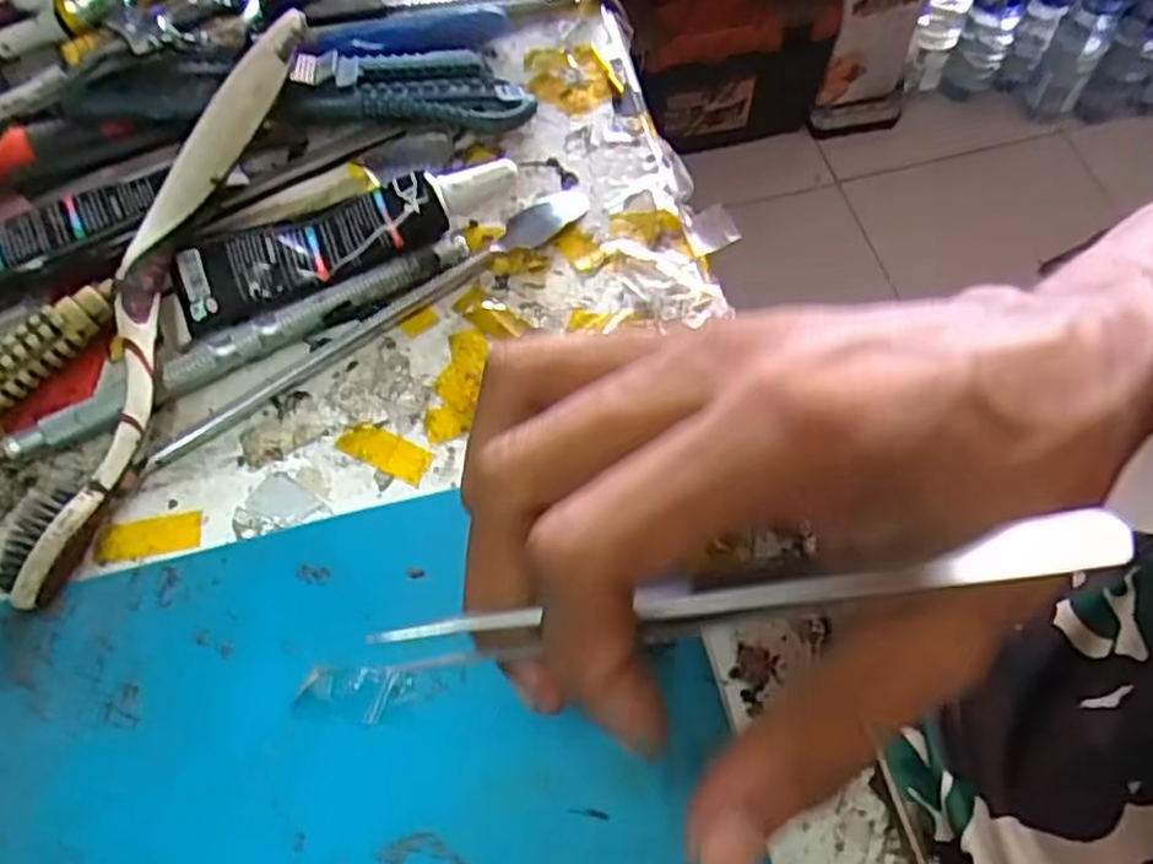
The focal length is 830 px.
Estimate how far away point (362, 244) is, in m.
0.230
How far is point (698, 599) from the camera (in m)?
0.140
